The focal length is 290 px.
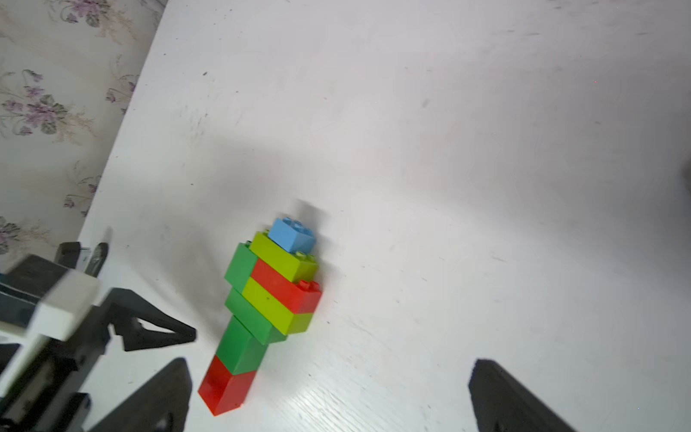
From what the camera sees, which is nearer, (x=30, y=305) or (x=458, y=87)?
(x=30, y=305)

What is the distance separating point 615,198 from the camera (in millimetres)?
194

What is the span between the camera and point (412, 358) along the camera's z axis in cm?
22.6

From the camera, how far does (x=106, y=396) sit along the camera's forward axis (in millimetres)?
396

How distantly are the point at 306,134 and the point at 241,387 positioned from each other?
25.3cm

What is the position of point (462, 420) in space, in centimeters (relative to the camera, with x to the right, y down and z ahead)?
(7.9, 12.9, 20.3)

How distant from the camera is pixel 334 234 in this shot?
0.281 meters

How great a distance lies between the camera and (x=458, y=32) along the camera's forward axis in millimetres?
270

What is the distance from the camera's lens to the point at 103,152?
0.610 metres

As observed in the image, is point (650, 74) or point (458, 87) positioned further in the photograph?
point (458, 87)

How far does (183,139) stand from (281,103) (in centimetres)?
20.3

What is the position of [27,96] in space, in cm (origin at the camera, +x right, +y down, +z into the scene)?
(-59.2, -20.8, 49.6)

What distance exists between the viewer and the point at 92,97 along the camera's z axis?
57.3cm

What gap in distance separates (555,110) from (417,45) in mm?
134

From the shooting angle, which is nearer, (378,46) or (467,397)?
(467,397)

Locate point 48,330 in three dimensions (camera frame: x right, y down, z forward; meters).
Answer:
(-0.187, 0.067, 0.171)

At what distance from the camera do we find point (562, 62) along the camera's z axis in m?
0.225

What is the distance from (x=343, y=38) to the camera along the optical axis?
33.5cm

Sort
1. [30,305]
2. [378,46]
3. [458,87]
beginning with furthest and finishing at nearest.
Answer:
[378,46]
[458,87]
[30,305]

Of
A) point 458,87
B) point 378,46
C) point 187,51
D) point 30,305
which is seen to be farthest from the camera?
point 187,51

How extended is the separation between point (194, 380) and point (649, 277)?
1.326 feet

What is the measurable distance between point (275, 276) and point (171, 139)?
35.3cm

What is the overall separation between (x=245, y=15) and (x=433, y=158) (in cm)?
39.0
